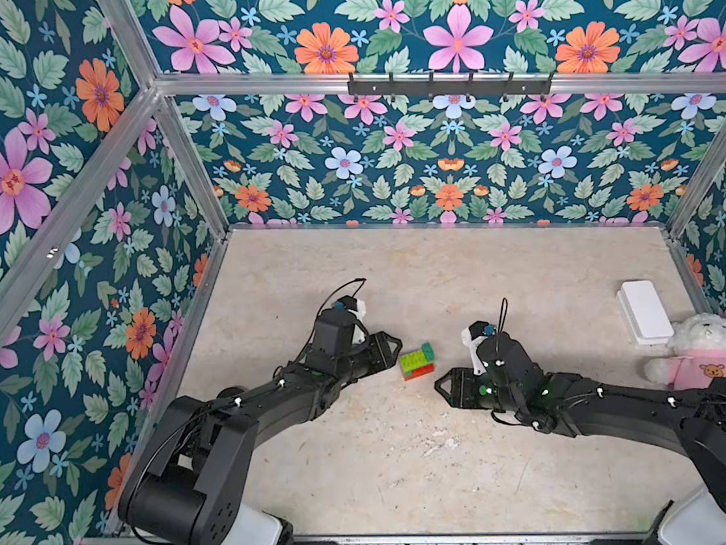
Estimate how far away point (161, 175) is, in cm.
102.3
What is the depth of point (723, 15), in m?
0.861
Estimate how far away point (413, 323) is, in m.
1.038
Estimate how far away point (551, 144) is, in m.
1.089
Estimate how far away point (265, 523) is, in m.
0.623
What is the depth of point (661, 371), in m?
0.908
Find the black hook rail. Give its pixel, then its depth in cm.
(392, 87), 94.4 cm
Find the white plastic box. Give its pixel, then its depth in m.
(641, 303), 1.017 m
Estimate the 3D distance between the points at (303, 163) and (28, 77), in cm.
51.9
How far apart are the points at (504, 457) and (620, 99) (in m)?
0.757
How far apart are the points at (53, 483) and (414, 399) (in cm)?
59.1
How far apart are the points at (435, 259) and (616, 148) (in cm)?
48.6
